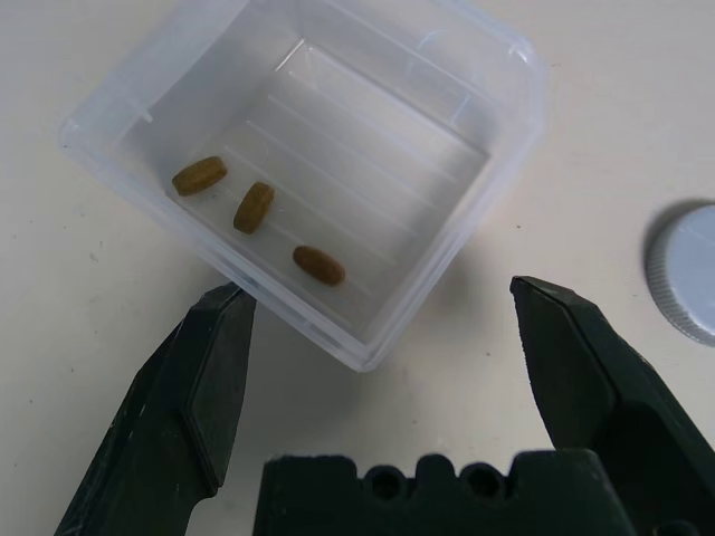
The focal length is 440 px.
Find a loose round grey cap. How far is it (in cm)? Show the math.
Pixel: (684, 274)
Edges: (679, 216), (679, 331)
Size in pixels = 331 - 216 = 115 px
Real size ≈ 3.9 cm
Depth = focal length × real size / size in pixels = 440 × 3.9 / 115 = 14.9 cm
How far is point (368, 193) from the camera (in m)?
0.161
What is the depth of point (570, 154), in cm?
16.4
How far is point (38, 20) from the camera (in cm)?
19.0
